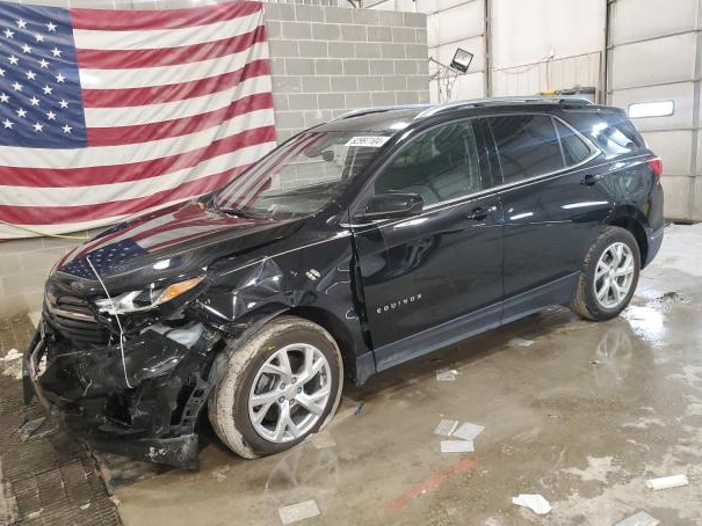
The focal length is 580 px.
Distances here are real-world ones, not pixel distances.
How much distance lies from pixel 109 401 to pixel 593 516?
208 centimetres

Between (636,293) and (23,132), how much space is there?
558cm

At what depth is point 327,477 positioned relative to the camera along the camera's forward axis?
268 cm

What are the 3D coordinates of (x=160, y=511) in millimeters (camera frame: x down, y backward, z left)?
(1082, -2534, 827)

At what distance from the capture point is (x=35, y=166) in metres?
5.25

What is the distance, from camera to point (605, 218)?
13.3 feet

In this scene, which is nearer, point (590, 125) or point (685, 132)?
point (590, 125)

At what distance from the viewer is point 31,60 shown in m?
5.12

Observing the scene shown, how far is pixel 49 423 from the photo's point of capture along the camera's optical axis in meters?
3.38

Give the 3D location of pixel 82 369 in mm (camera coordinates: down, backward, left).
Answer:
(461, -2537, 1164)

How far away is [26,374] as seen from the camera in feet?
9.75

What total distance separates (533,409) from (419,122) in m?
1.72

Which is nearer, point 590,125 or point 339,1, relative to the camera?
point 590,125

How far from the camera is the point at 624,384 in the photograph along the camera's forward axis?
3411mm

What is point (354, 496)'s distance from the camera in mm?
2535

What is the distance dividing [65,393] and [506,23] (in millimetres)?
12067

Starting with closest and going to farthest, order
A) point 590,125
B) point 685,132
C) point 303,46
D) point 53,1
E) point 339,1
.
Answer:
point 590,125 → point 53,1 → point 303,46 → point 685,132 → point 339,1

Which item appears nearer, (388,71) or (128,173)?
(128,173)

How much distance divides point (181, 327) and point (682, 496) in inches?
87.7

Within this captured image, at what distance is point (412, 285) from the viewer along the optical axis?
3.14 m

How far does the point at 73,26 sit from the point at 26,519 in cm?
436

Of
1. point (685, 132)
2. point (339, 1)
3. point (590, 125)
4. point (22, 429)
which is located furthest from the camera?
point (339, 1)

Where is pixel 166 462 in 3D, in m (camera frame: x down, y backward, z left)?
(0.87, -2.53, 0.80)
